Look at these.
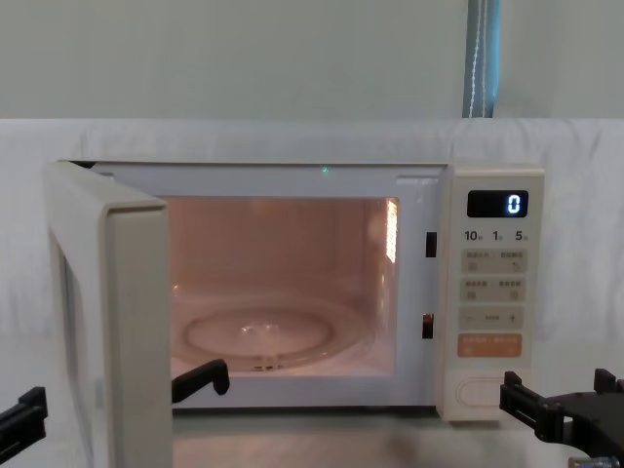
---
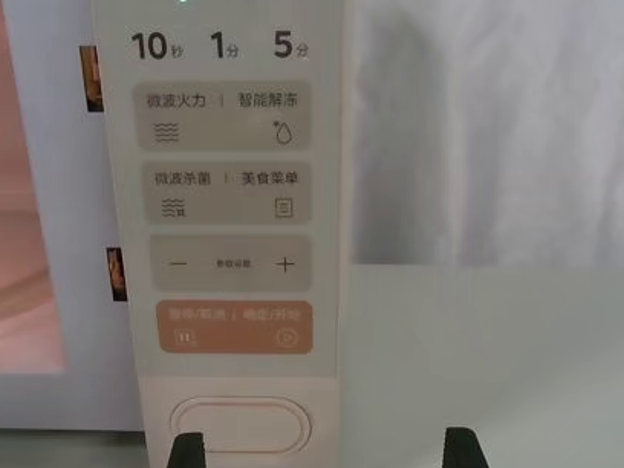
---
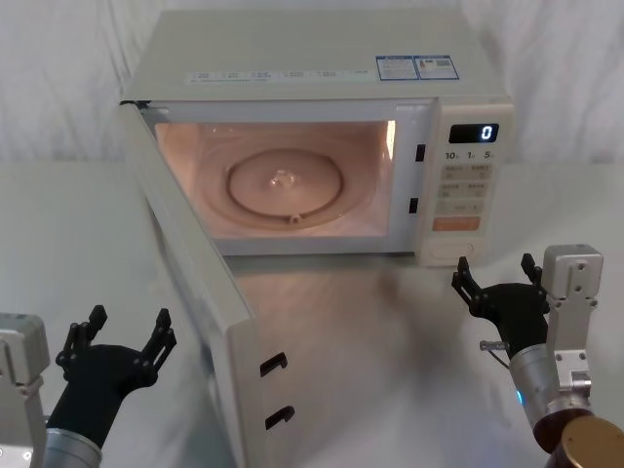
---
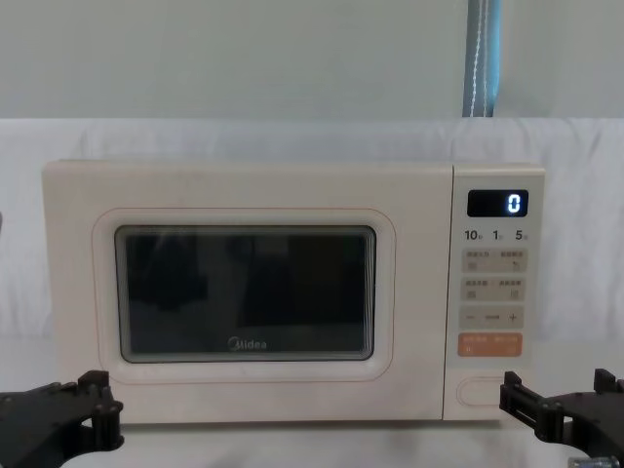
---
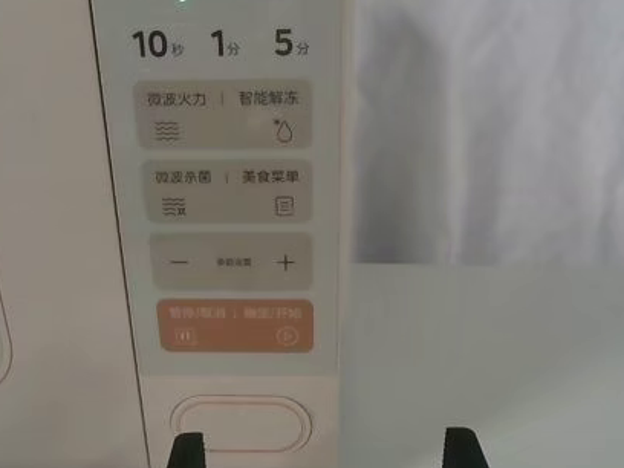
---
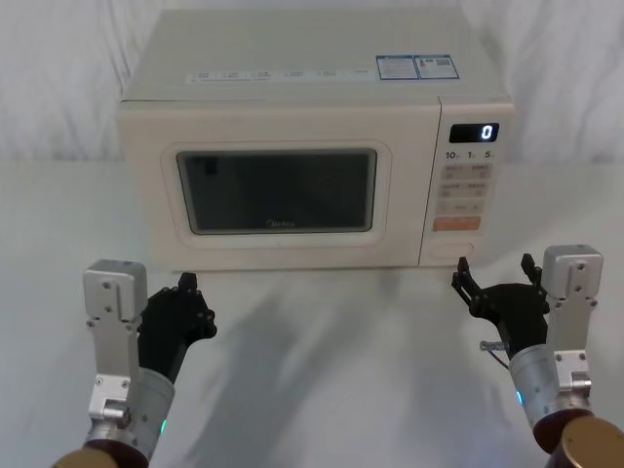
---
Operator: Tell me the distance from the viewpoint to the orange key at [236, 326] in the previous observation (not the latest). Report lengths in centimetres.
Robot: Close to 22.7 cm.
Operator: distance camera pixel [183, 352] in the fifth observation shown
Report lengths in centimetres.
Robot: It's roughly 23.1 cm from the lens.
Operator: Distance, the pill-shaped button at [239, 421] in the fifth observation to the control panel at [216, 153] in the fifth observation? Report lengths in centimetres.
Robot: roughly 11.1 cm
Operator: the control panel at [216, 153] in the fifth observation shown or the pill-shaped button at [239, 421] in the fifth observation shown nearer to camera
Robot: Pretty sure it's the control panel.
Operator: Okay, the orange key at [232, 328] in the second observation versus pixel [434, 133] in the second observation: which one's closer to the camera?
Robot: Going with the orange key at [232, 328] in the second observation.
